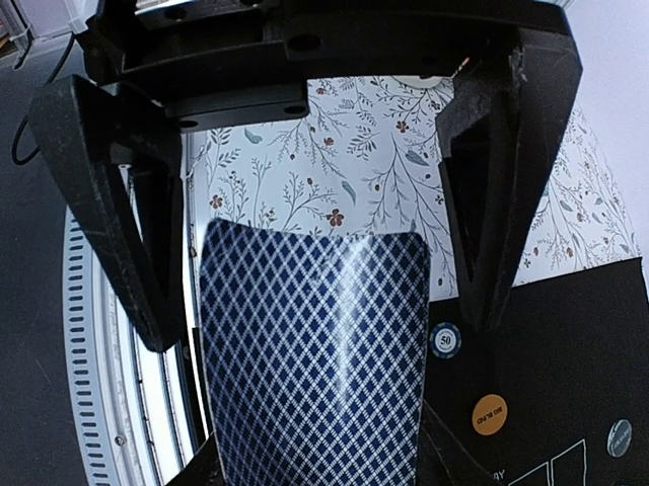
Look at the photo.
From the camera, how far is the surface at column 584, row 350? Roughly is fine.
37 cm.
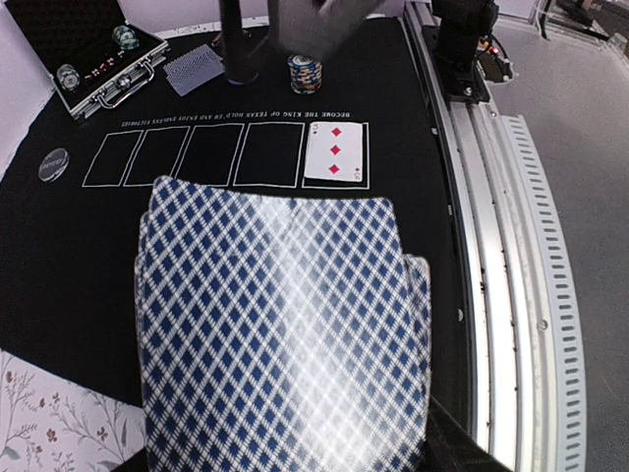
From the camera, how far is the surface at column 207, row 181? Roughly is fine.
37 cm.
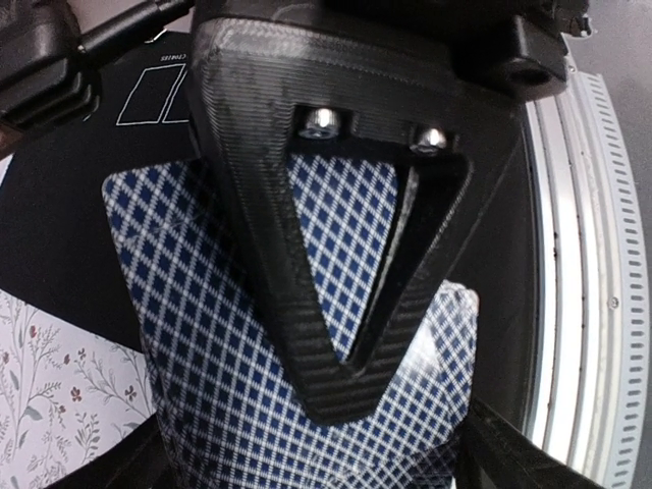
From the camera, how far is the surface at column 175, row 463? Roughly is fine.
6 cm.
